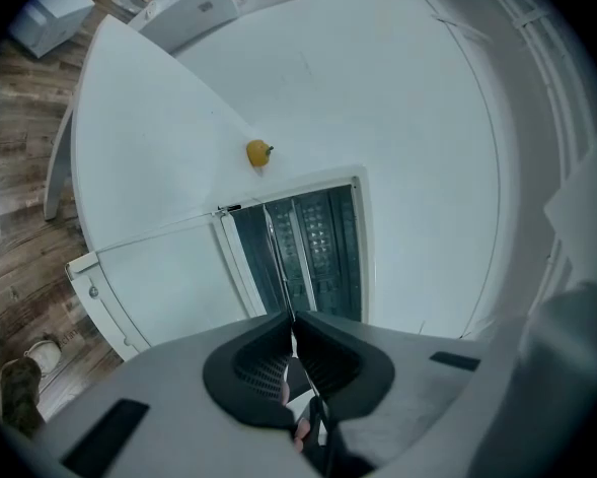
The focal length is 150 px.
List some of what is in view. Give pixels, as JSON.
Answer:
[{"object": "wire rack", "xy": [279, 267]}]

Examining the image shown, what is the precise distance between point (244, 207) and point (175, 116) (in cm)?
19.9

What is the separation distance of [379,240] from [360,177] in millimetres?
537

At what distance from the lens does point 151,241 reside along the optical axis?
0.425ft

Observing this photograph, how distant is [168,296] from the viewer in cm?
13.8

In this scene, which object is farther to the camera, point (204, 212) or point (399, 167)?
point (399, 167)

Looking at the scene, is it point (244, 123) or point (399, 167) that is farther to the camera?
point (399, 167)

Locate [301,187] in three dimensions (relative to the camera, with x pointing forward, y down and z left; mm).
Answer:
(228, -79, -5)

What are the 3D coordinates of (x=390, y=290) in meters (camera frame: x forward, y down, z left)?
(0.743, 0.281, -0.501)

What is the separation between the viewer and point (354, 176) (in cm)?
21.5

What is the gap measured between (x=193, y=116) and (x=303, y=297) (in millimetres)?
550

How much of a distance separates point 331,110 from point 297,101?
0.145m

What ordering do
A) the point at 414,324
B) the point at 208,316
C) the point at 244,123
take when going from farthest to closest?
the point at 414,324 → the point at 244,123 → the point at 208,316

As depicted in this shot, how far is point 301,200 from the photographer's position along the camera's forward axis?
0.475 meters

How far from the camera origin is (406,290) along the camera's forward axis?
73.9 cm

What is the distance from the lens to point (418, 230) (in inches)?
24.97

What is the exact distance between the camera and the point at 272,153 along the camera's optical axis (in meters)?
0.576

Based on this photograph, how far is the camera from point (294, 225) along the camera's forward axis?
0.305 meters
